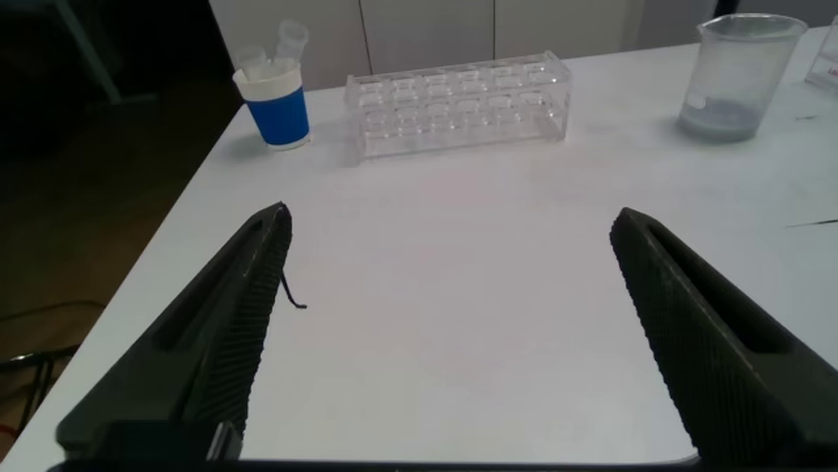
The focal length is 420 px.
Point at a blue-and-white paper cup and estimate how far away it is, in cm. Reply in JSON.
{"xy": [271, 96], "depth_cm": 47.9}
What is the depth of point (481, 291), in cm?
32.1
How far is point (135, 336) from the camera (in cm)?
32.4
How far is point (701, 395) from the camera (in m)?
0.08
